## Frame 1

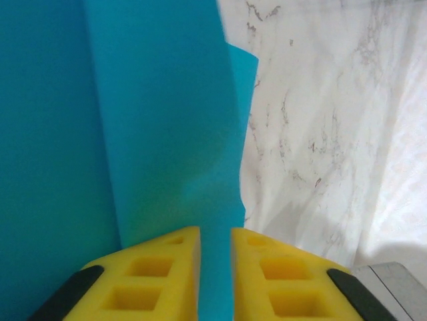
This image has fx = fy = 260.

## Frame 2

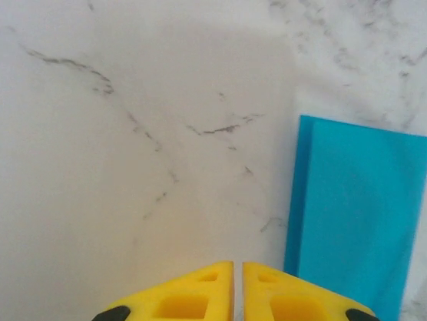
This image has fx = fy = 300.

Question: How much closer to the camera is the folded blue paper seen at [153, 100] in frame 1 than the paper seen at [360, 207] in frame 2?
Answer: 2.6 in

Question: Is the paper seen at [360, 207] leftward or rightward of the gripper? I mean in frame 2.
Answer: Right

